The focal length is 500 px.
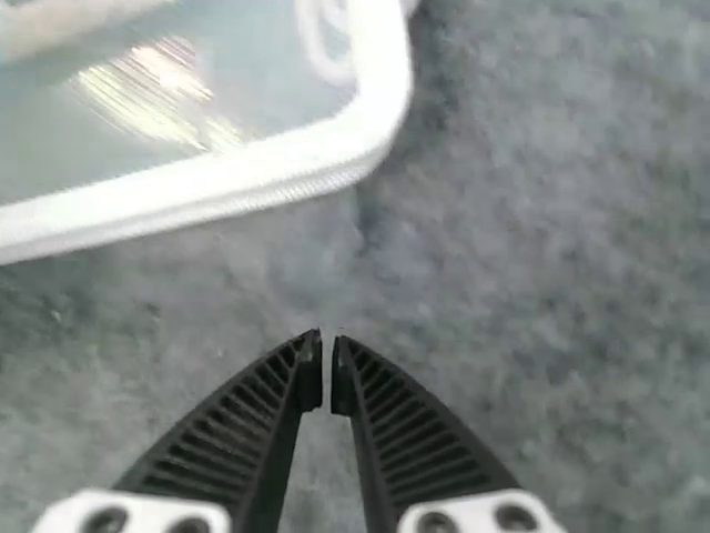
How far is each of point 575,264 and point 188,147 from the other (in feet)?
0.40

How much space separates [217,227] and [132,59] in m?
0.06

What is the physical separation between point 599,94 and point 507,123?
28 mm

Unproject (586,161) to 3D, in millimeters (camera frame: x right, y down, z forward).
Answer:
(65, -31, 147)

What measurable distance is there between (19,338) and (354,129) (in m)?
0.12

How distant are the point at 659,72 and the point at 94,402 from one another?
19.4cm

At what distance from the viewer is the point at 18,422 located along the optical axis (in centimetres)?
15.1

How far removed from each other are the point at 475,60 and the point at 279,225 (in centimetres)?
7.8

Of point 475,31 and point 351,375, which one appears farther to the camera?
point 475,31

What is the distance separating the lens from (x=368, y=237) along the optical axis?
149 mm

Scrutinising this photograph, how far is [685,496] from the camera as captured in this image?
132 millimetres

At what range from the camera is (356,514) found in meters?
0.14

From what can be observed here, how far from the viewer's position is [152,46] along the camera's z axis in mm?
163

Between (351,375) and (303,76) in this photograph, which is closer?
(351,375)

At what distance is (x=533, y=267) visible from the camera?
14.4cm

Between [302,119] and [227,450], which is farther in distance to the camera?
[302,119]

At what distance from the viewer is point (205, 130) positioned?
157 millimetres

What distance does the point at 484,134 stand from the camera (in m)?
0.15

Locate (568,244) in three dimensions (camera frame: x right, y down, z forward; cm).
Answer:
(5.9, -0.6, 14.4)

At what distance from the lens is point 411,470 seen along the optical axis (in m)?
0.09

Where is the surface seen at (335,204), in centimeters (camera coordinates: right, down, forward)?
(-0.9, -1.9, 15.1)
